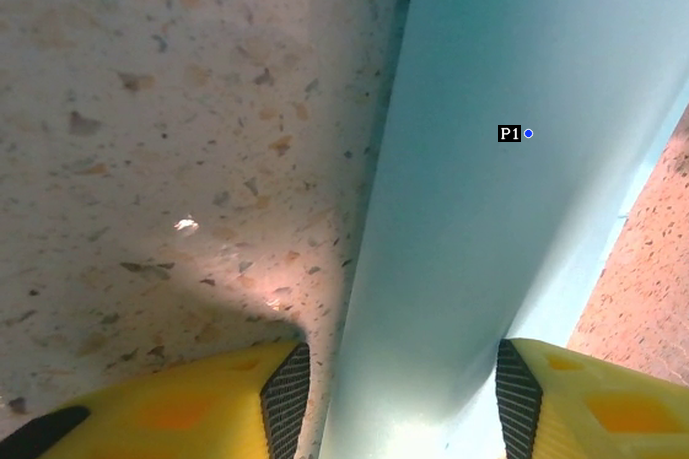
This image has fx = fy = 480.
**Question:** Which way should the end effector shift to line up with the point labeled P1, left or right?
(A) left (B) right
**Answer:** (B) right

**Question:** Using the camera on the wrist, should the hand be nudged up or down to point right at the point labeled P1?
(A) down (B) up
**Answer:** (B) up

